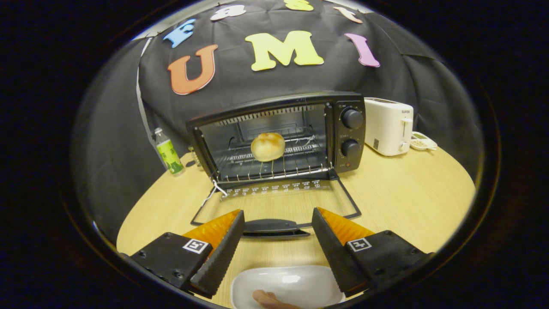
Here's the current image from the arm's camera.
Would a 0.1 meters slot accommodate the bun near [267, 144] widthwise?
Yes

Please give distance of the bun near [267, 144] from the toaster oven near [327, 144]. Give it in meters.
~0.110 meters

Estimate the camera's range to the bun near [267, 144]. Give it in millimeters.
~253 millimeters

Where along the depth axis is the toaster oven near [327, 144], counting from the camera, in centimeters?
~25.1 centimeters

